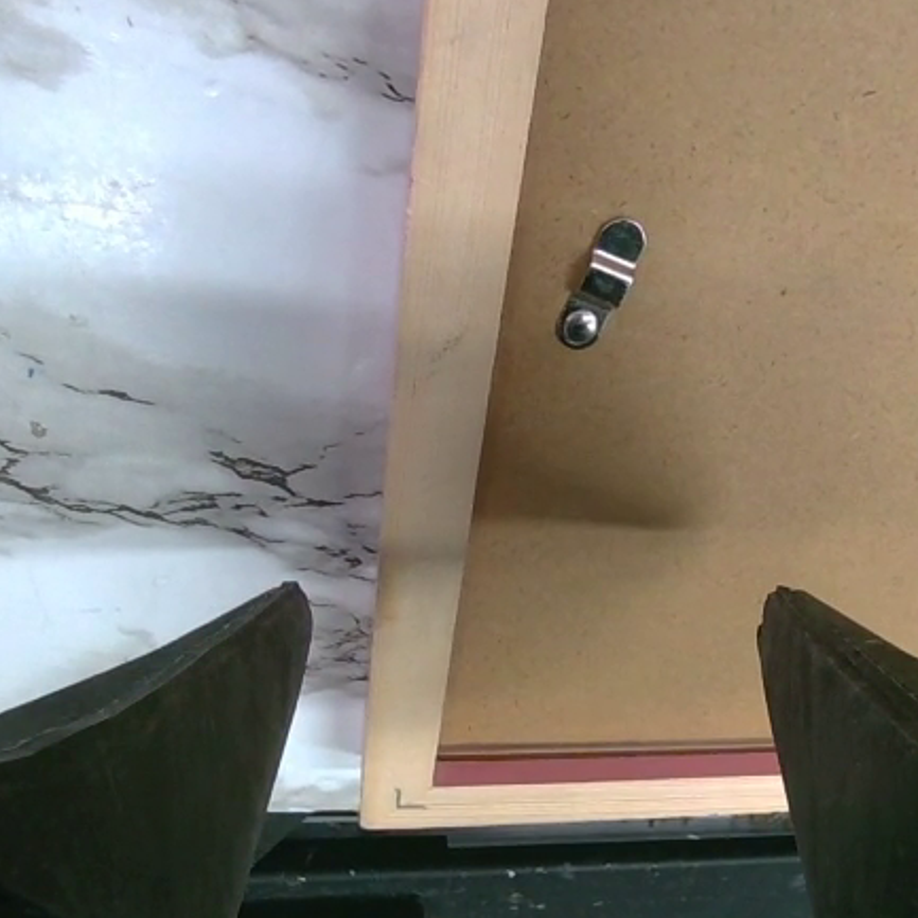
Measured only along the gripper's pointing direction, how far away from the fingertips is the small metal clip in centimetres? 4.0 centimeters
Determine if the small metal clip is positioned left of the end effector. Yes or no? no
